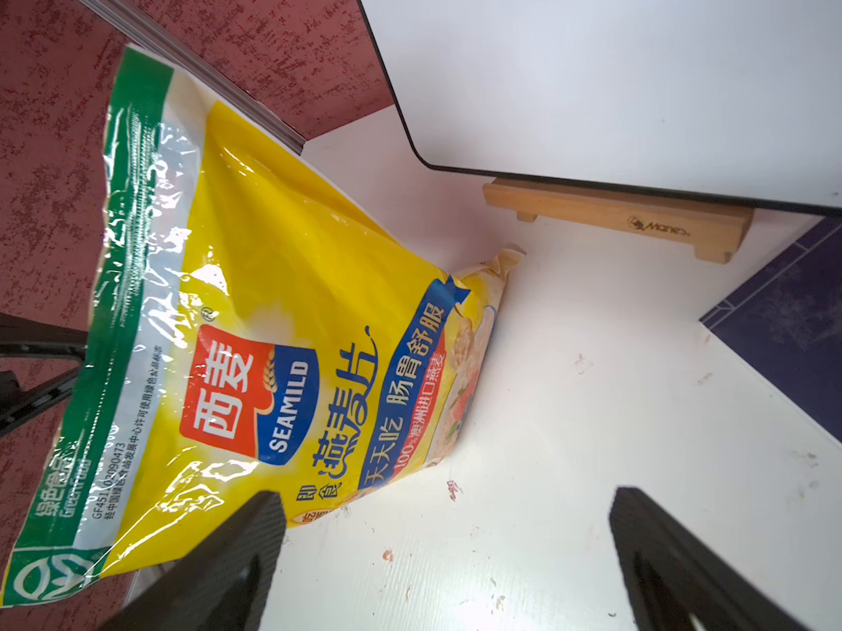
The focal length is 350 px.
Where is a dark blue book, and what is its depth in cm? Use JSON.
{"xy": [839, 321], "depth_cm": 19.8}
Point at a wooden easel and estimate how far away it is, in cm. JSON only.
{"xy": [713, 226], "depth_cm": 20.5}
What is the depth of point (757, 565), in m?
0.195
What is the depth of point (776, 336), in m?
0.212
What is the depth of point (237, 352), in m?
0.179
